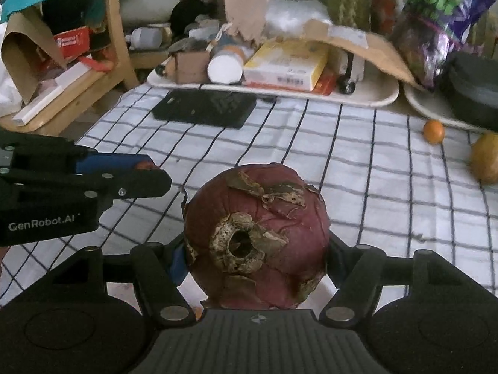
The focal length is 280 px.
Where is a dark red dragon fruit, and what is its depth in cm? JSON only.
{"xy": [256, 226], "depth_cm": 9.6}
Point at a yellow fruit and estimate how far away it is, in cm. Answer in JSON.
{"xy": [492, 151], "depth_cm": 22.4}
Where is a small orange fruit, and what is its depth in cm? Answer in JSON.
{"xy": [434, 131], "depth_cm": 28.8}
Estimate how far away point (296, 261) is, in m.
0.096
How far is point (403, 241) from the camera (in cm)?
21.7
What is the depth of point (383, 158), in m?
0.290
